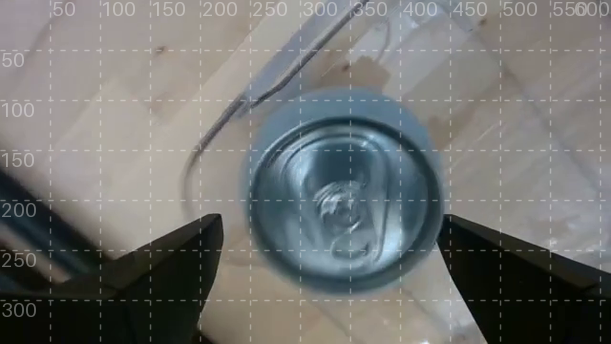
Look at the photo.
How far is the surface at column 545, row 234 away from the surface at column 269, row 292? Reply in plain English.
From the surface at column 545, row 234 to the surface at column 269, row 292 it is 0.213 m.

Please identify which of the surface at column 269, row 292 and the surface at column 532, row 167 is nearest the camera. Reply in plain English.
Checking the surface at column 269, row 292 against the surface at column 532, row 167, the one with less depth is the surface at column 532, row 167.

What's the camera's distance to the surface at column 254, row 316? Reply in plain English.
The surface at column 254, row 316 appears at a camera distance of 0.257 m.

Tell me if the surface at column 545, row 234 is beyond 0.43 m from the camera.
No.

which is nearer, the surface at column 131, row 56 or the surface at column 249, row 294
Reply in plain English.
In the depth comparison of the surface at column 131, row 56 and the surface at column 249, row 294, the closer one is the surface at column 131, row 56.

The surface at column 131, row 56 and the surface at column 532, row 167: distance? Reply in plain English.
The real-world distance between the surface at column 131, row 56 and the surface at column 532, row 167 is approximately 0.278 m.

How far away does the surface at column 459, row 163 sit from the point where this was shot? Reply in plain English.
In this image, the depth of the surface at column 459, row 163 is roughly 0.211 m.

